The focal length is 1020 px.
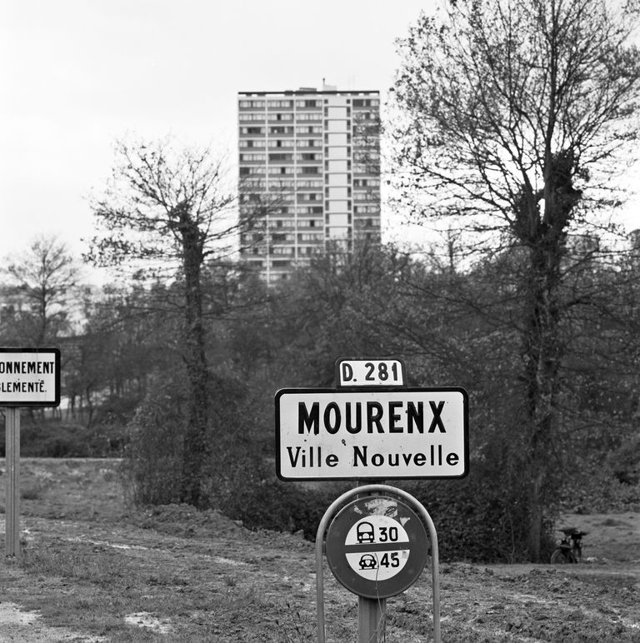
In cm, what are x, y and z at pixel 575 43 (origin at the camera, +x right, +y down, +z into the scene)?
(554, -603, 2211)

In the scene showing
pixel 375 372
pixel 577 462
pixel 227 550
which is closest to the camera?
pixel 375 372

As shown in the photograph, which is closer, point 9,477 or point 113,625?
point 113,625

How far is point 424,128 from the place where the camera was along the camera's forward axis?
2217cm

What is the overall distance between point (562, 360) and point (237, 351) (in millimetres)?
27194

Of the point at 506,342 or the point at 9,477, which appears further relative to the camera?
the point at 506,342

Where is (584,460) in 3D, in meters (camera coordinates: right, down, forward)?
(5.67, 2.97, 21.84)

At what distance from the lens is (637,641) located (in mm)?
7230

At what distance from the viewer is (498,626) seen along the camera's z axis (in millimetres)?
7738

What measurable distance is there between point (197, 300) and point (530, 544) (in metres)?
10.9

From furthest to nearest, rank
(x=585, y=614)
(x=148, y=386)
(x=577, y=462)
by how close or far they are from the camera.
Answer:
(x=148, y=386) > (x=577, y=462) > (x=585, y=614)

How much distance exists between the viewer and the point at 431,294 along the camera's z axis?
2197cm

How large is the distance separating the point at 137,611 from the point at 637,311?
1519 centimetres

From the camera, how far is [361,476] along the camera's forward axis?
15.1ft

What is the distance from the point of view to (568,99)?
2211 centimetres

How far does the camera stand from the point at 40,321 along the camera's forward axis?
58031 mm

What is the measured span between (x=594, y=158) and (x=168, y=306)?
475 inches

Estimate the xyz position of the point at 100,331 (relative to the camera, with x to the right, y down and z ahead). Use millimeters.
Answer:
(-6245, 273, 28984)

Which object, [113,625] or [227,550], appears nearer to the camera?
[113,625]

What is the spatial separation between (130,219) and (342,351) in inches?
394

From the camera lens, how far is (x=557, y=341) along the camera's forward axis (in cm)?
2094

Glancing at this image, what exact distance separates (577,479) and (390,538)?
18206 millimetres

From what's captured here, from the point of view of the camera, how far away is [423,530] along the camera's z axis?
458 centimetres
